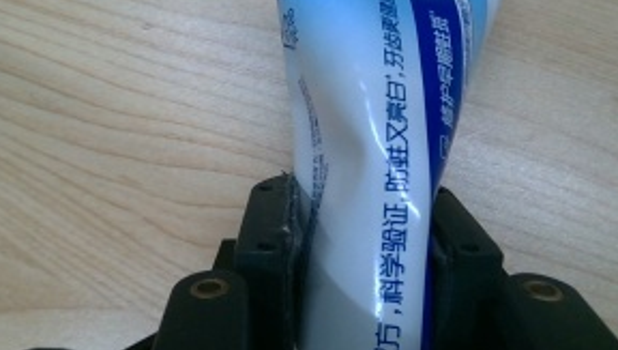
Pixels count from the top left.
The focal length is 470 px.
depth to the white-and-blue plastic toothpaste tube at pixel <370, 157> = 7 cm
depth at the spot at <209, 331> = 6 cm
